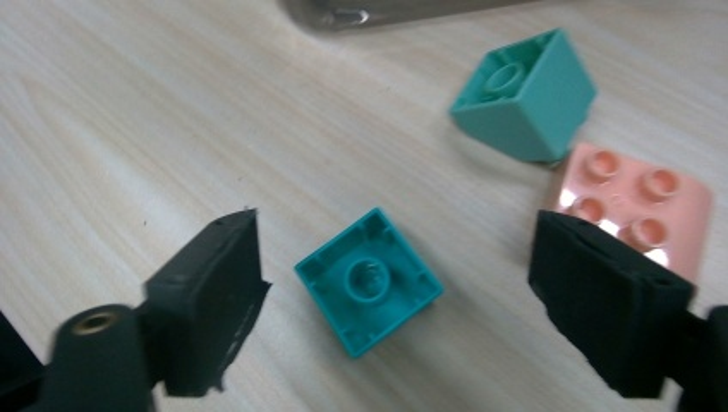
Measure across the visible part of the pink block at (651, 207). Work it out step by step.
True size ≈ 4.4 cm
Edge pixels: (566, 163), (704, 235)
Size in the image = √((704 - 566)² + (235 - 163)²) = 156 px
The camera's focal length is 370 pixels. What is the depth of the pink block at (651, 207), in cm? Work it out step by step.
Depth = focal length · true size / size in the image = 370 · 4.4 / 156 = 10.4 cm
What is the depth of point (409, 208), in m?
0.14
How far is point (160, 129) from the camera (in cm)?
16.2
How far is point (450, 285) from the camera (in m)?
0.13
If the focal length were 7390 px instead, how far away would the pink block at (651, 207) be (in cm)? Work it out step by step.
Depth = focal length · true size / size in the image = 7390 · 4.4 / 156 = 208.4 cm
